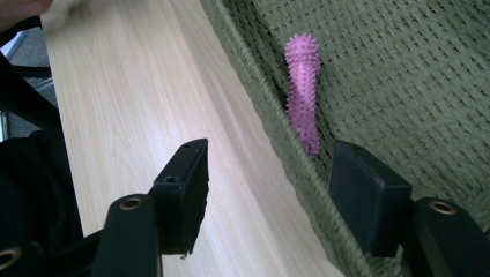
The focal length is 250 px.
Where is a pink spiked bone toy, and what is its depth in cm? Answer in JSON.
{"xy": [302, 46], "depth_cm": 23.2}
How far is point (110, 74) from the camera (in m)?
0.35
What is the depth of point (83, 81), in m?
0.35
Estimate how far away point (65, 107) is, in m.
0.35
